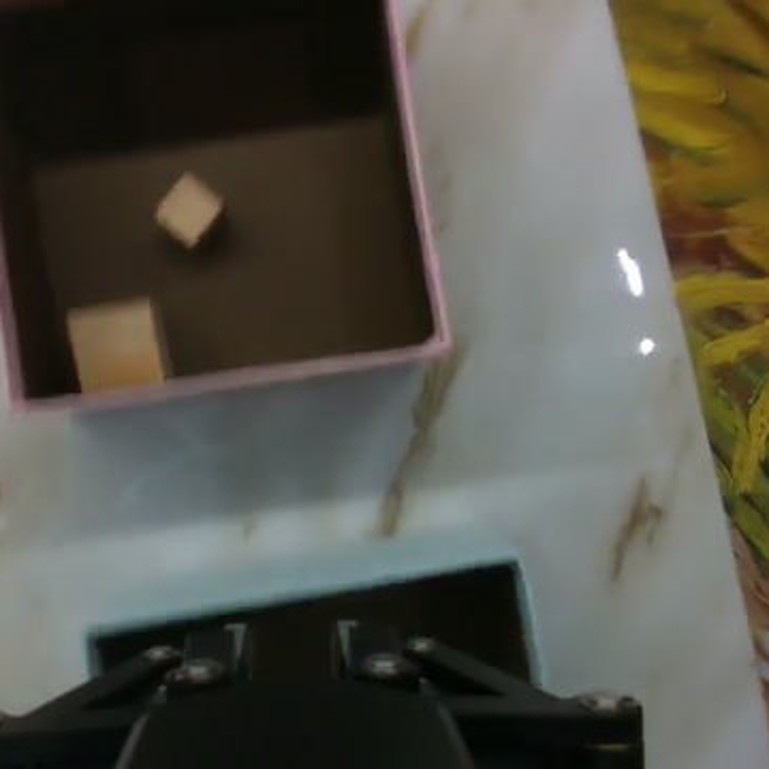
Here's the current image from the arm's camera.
<question>In which direction, left or right, would the small pale wooden block at pixel (116, 330) travel across the frame if it were brought toward the middle?</question>
<answer>right</answer>
<question>If the camera swivels sideways, in which direction, right or left, does the small pale wooden block at pixel (116, 330) get centred before it is lost?</question>
<answer>left</answer>
